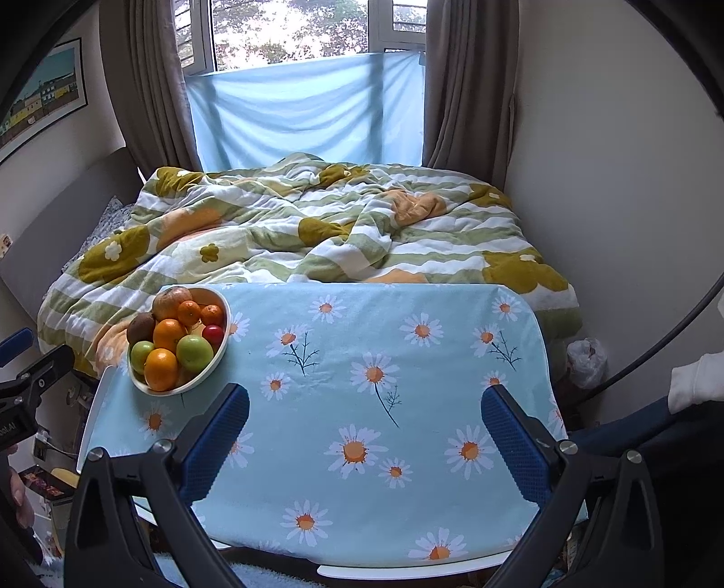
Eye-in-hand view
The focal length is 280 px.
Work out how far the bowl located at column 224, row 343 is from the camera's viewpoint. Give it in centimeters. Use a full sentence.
The estimated depth of the bowl located at column 224, row 343 from the camera is 34.1 centimeters.
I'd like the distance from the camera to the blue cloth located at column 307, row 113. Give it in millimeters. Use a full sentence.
The blue cloth located at column 307, row 113 sits 1210 millimeters from the camera.
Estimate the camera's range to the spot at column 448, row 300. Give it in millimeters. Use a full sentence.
Looking through the camera, the spot at column 448, row 300 is about 431 millimeters away.
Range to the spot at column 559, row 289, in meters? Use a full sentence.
The distance from the camera to the spot at column 559, row 289 is 0.535 meters.
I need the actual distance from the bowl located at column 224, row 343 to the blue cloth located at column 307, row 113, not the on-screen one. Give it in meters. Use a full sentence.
The Euclidean distance from the bowl located at column 224, row 343 to the blue cloth located at column 307, row 113 measures 1.409 meters.
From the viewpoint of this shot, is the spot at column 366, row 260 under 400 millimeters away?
Nope
